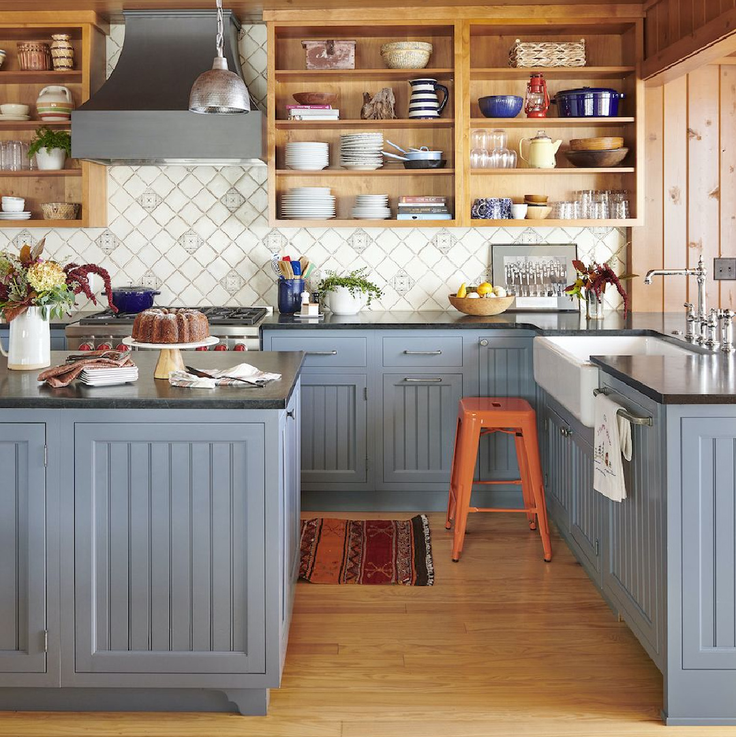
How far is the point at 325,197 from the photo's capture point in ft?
16.2

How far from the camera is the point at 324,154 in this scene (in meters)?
4.92

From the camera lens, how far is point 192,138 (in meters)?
4.57

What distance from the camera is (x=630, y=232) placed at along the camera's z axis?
5.11m

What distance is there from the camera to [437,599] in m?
3.40

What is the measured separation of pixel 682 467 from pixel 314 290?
10.1ft

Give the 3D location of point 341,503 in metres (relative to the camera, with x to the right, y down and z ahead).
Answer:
(-0.14, 0.70, 4.64)

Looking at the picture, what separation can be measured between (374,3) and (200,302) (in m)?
1.92

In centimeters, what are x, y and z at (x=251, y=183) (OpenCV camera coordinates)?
(-68, -107, 515)

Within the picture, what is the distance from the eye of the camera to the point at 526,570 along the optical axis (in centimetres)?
370

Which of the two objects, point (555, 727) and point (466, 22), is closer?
point (555, 727)

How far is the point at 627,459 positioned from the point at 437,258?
104 inches

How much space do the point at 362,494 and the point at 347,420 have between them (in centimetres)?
40

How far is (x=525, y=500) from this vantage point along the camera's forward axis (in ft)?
13.8

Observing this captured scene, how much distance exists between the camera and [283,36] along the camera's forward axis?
5027 millimetres

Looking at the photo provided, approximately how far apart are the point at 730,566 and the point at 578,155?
3.01m

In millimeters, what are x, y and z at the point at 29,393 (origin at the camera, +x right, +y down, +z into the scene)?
(-958, 69, 2514)

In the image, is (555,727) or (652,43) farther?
(652,43)

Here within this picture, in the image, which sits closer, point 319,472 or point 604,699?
point 604,699

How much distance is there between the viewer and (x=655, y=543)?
2520 mm

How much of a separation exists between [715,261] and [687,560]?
7.92 feet
